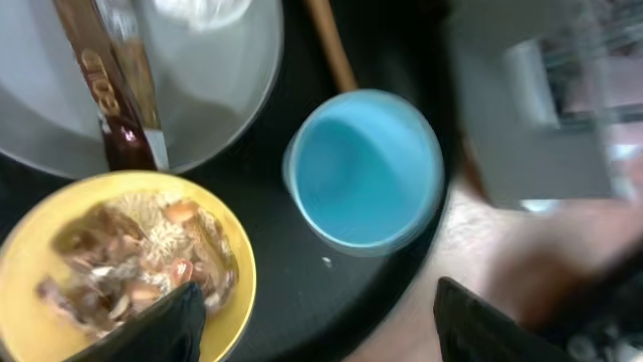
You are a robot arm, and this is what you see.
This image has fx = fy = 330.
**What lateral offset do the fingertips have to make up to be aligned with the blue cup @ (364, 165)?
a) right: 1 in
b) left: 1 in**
a

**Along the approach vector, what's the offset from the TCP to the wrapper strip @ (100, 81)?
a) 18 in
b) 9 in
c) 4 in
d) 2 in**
c

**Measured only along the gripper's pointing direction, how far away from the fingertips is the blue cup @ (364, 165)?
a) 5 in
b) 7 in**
a

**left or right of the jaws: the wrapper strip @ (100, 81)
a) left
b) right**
a

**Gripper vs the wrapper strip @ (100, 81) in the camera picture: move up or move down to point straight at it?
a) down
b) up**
b

